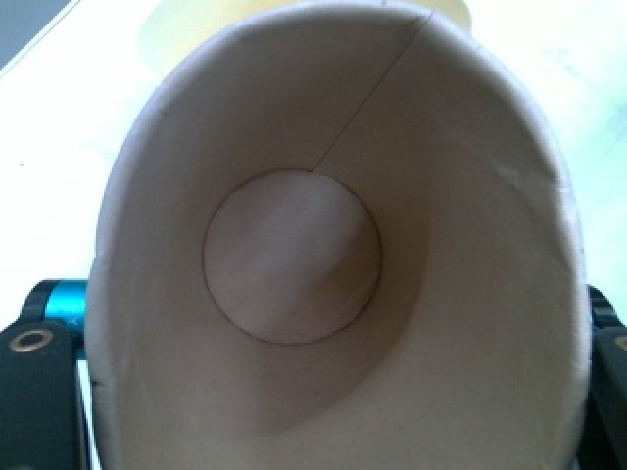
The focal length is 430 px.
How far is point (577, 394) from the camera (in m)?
0.065
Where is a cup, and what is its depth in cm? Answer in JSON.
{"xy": [318, 263], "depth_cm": 17.0}
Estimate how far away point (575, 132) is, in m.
0.379
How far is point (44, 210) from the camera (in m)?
0.377
